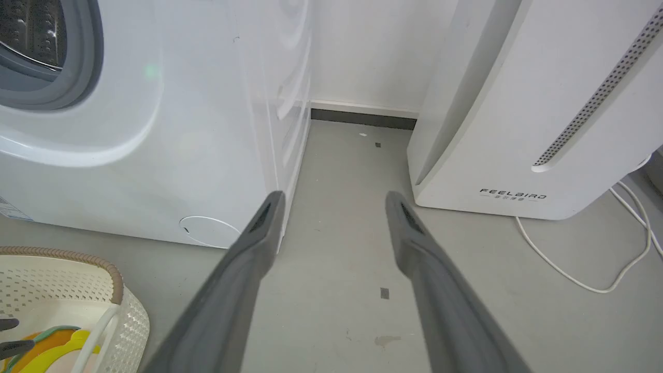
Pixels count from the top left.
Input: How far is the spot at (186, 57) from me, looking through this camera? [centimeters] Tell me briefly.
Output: Around 22.2 cm.
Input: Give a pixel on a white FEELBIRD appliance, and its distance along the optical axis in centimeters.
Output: (538, 104), 38.0 cm
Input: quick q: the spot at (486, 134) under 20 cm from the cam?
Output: no
